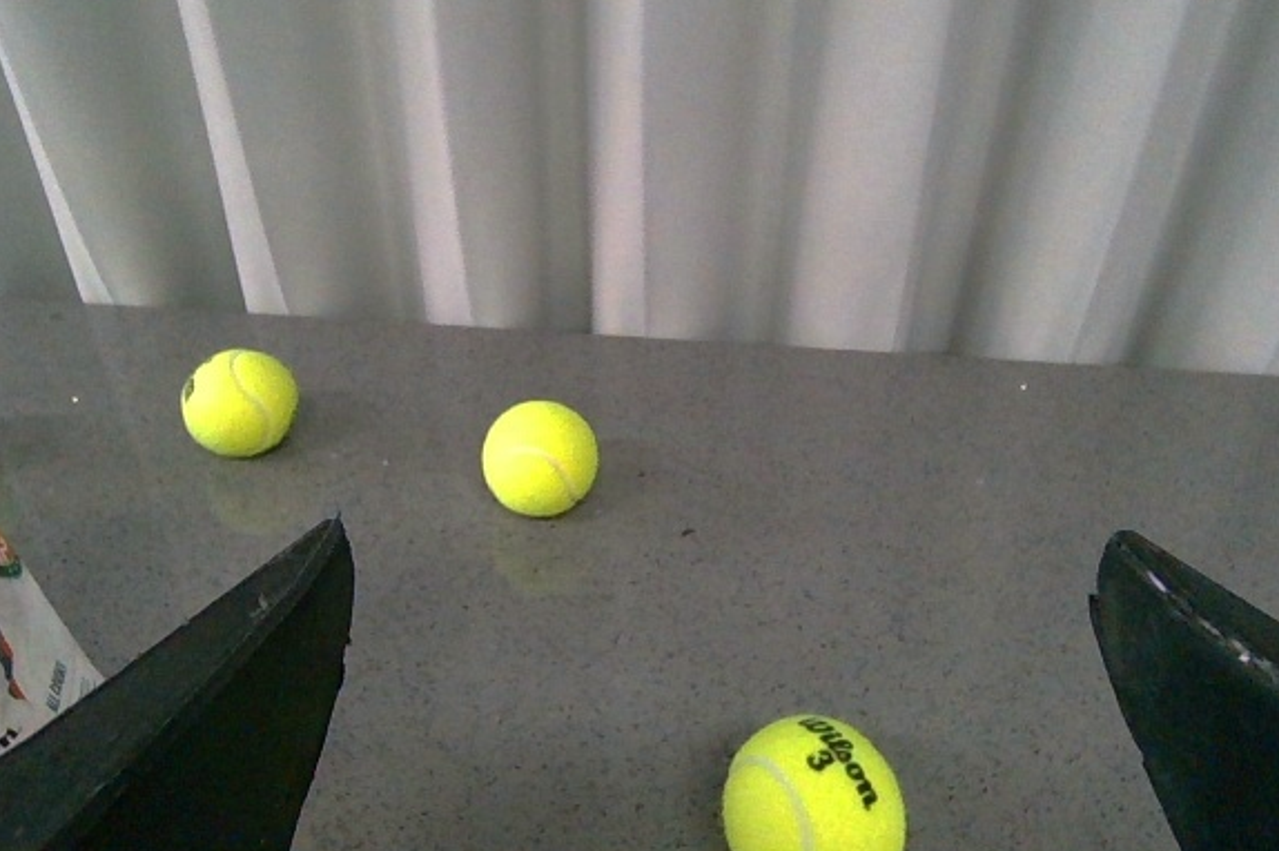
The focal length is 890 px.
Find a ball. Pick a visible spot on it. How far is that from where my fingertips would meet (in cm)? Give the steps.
Where the fingertips would meet: at (707, 551), depth ≈ 10.0 cm
Ball: at (812, 803), depth ≈ 31.0 cm
Ahead = object depth - fingertip depth = 31.0 - 10.0 = 21.0 cm
Right of the fingertips ≈ 5.3 cm
Down from the fingertips ≈ 13.6 cm
Total distance = √(ahead² + right² + down²) = √(21.0² + 5.3² + 13.6²) = 25.6 cm
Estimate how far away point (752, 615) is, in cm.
46.6
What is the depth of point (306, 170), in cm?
68.8
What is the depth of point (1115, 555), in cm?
9.7
